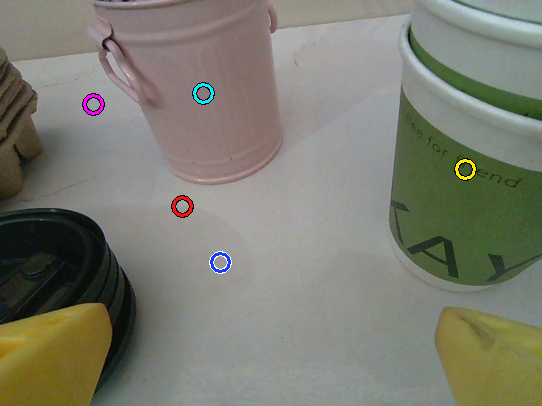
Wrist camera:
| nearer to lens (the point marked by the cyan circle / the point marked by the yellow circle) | The point marked by the yellow circle. |
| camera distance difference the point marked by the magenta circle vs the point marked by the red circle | 9.6 centimetres. |
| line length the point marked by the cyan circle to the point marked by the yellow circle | 12.8 centimetres. |
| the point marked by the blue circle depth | 18.8 centimetres. |
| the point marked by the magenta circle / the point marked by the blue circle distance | 22.7 centimetres. |
